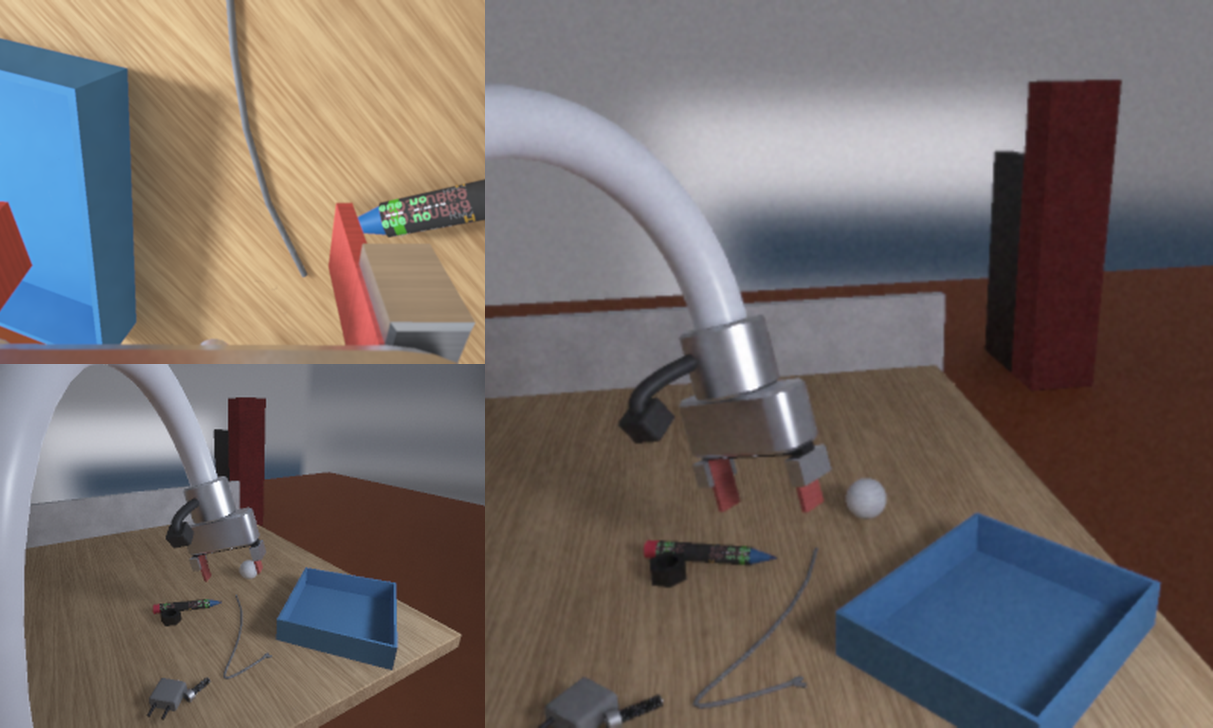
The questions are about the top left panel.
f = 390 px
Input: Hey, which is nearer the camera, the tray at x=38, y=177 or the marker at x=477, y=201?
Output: The marker.
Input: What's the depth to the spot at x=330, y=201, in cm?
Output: 21.1 centimetres.
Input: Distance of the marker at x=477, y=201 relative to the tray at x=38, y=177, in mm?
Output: 261 millimetres.
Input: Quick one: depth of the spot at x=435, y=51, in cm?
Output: 16.2 centimetres.
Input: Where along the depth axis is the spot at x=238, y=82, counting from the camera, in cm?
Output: 19.3 centimetres.
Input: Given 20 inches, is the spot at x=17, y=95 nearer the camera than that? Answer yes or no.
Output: Yes.
